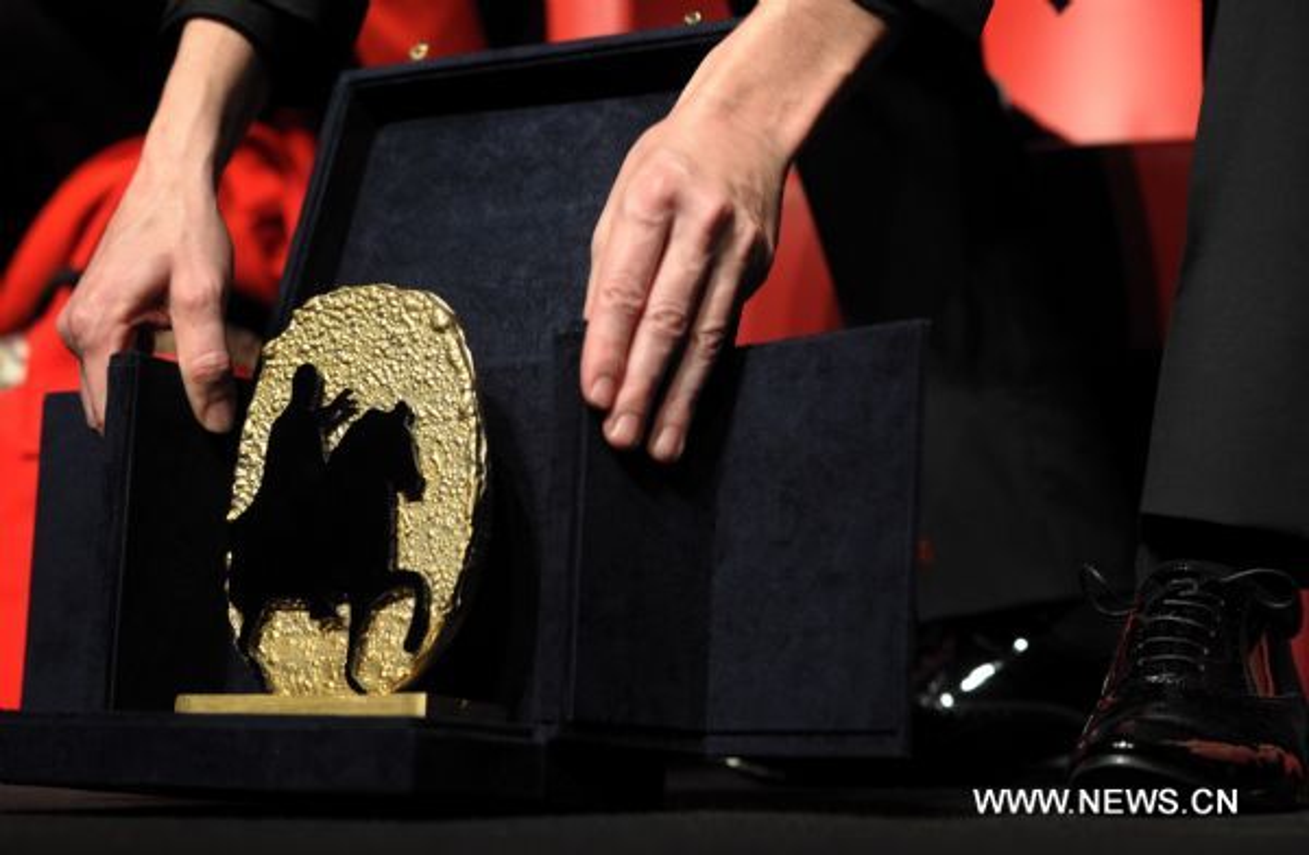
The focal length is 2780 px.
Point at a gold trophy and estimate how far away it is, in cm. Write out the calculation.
Position in the image: (352, 504)
Edges: (317, 714), (391, 286)
Size in pixels = sqrt((391 - 317)^2 + (714 - 286)^2) = 434 px
True size: about 23.0 cm
Distance = focal length * true size / size in pixels = 2780 * 23.0 / 434 = 147.3 cm
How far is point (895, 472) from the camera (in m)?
1.352
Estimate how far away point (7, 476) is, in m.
2.096
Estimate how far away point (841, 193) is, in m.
2.140
